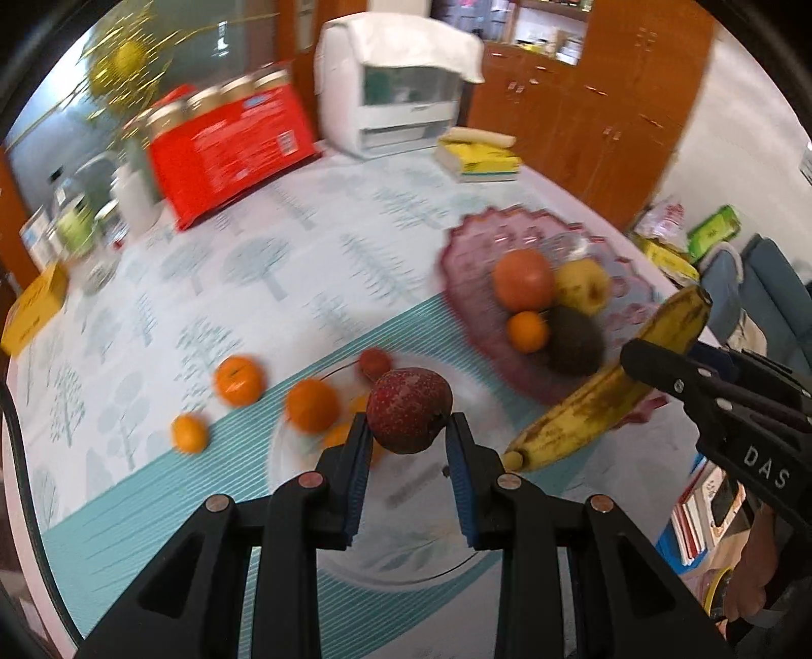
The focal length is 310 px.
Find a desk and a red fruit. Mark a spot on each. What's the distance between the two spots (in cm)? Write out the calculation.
Desk: pixel (305, 244), depth: about 36.6 cm
Red fruit: pixel (409, 411), depth: about 10.1 cm
Difference in the image plane: about 19.4 cm
Depth difference = 36.6 - 10.1 = 26.5 cm
Distance = sqrt(difference in the image plane^2 + depth difference^2) = sqrt(19.4^2 + 26.5^2) = 32.8 cm
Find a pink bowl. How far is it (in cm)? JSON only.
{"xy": [629, 299], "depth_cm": 30.8}
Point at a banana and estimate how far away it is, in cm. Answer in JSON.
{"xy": [609, 390], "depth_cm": 13.3}
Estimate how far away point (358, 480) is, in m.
0.082
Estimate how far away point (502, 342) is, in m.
0.286
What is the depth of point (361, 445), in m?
0.094
